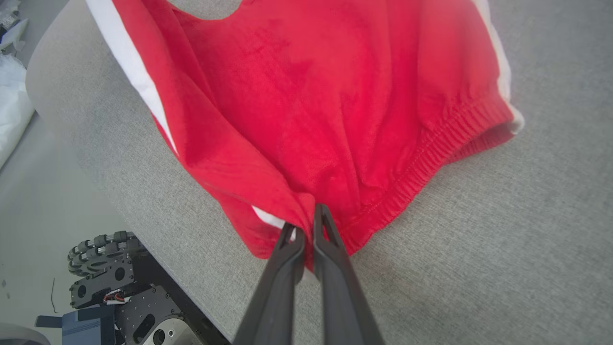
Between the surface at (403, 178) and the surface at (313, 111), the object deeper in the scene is the surface at (313, 111).
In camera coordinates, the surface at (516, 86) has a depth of 14.6 centimetres.
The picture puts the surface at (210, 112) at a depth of 13.6 centimetres.
